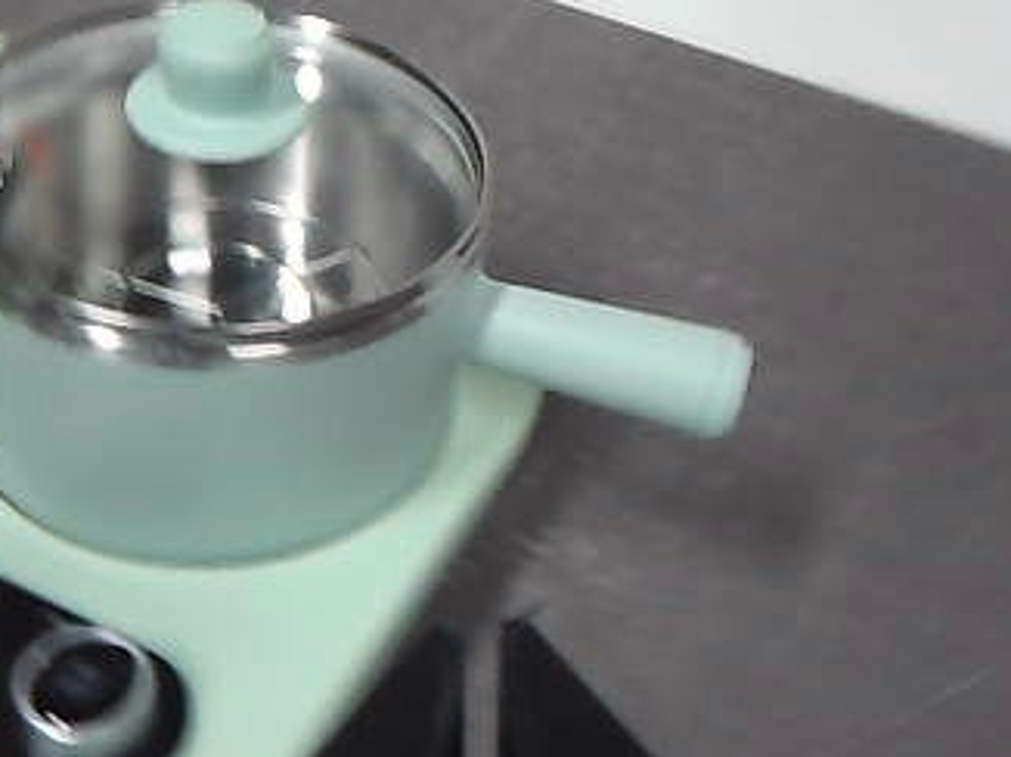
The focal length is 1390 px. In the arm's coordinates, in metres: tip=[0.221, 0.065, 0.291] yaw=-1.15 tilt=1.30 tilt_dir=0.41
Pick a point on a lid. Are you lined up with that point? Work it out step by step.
Lid: at (128, 184)
Where the gripper would land, going straight down: below the image
Offset right in the image ≈ -0.101 m
Offset up in the image ≈ 0.296 m
Image right, in the arm's axes = (cos(yaw), sin(yaw)) = (cos(-1.15), sin(-1.15)) = (0.408, -0.913)
Image up, in the arm's axes = (-sin(yaw), cos(yaw)) = (0.913, 0.408)
Move = offset right · image right + offset up · image up = -0.101 · (0.408, -0.913) + 0.296 · (0.913, 0.408) = (0.229, 0.213) m
Goal = tip + move = (0.221, 0.065) + (0.229, 0.213) = (0.450, 0.278) m
Distance to move = √(0.229² + 0.213²) = 0.313 m
Lined up (within 0.02 m)? 0.313 ≥ 0.02, so no
